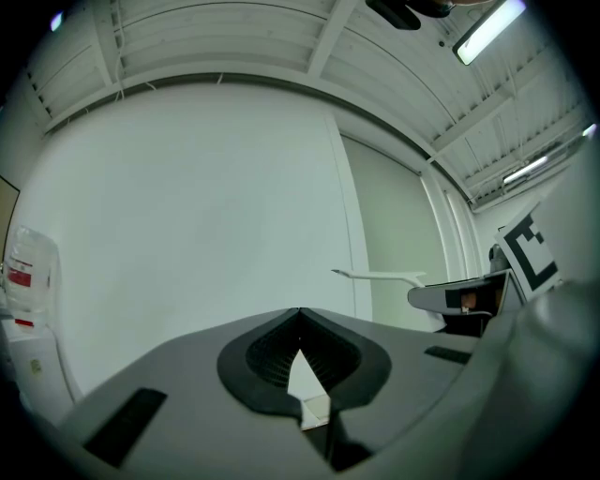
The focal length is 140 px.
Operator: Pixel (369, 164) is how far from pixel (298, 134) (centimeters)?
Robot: Approximately 68.5 cm.
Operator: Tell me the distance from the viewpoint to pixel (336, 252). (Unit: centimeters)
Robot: Approximately 53.9 cm.
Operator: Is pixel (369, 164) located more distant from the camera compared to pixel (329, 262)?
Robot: Yes.
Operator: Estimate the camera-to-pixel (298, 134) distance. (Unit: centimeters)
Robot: Approximately 67.1 cm.
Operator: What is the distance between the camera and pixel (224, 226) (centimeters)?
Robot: Approximately 43.8 cm.
